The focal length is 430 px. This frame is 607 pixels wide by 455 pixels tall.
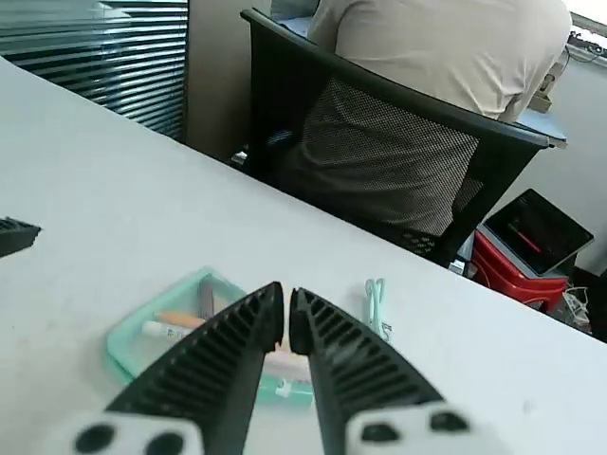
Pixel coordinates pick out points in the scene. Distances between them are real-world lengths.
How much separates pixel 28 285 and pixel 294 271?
0.239m

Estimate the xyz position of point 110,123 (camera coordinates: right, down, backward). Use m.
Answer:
(-0.261, -0.135, -0.601)

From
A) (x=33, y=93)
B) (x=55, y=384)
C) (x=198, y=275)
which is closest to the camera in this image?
(x=55, y=384)

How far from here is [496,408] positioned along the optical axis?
387mm

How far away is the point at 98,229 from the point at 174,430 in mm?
397

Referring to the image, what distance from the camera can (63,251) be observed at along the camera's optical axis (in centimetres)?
39.5

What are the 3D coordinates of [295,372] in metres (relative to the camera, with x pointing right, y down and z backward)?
(-0.002, 0.126, -0.359)

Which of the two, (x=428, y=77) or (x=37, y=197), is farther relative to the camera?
(x=428, y=77)

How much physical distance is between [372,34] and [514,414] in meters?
0.533

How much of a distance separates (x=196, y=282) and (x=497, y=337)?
1.047 feet

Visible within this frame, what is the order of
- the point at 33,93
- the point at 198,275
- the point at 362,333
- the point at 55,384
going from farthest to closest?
the point at 33,93
the point at 198,275
the point at 55,384
the point at 362,333

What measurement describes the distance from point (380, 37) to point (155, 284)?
19.27 inches

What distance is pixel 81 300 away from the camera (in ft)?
1.173

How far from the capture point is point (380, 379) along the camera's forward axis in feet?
0.300

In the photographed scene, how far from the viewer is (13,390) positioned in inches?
11.29

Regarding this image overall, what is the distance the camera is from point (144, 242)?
0.433 m

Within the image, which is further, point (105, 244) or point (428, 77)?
point (428, 77)

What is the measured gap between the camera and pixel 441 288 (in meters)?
0.501

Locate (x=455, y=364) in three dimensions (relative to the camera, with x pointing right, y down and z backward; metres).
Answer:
(0.151, 0.138, -0.415)

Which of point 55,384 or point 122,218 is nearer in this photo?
point 55,384

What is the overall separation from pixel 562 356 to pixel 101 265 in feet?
1.577

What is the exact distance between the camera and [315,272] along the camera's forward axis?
0.464m

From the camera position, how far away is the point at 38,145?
0.512 m
